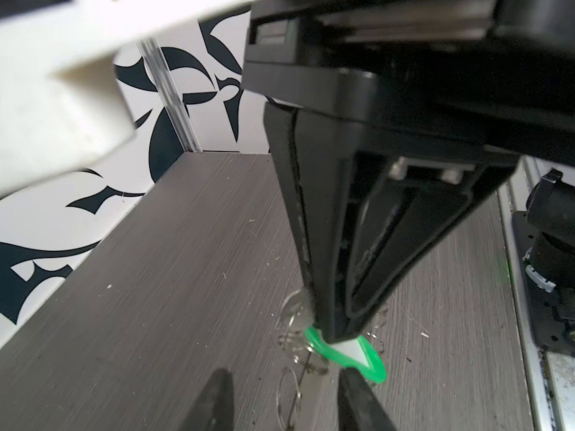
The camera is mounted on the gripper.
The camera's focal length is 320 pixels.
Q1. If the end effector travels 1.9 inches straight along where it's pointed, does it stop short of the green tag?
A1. No

